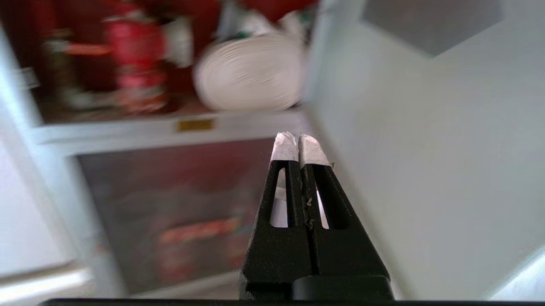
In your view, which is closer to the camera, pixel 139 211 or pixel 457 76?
pixel 457 76

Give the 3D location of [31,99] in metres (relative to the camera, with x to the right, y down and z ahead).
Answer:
(-0.480, -0.106, 0.541)

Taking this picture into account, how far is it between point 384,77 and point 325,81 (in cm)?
18.5

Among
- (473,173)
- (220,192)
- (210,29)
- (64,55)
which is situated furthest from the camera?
(220,192)

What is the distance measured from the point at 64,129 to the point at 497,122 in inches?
30.60

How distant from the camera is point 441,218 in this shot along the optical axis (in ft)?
1.506

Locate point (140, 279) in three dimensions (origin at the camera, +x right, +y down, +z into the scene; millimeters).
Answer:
(-476, 454, 979)

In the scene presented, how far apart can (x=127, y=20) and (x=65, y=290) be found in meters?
1.179

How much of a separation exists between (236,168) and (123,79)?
370 millimetres

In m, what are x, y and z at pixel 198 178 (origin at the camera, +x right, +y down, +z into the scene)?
(-0.217, 0.075, 0.793)

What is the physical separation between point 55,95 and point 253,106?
45.6cm

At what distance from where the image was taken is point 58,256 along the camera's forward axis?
1.061 meters

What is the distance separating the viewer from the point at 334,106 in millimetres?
672

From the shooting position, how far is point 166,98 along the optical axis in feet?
2.428

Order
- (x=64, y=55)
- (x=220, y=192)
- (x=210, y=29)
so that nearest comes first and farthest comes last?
1. (x=64, y=55)
2. (x=210, y=29)
3. (x=220, y=192)

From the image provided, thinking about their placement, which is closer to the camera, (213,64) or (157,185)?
(213,64)

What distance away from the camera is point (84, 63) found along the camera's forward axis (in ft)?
2.042

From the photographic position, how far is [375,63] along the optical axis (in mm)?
546

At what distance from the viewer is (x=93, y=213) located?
73.6 cm

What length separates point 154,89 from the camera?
2.151 feet

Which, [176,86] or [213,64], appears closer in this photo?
[213,64]

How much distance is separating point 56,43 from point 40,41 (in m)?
0.028

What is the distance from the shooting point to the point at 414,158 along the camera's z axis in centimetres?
49.5
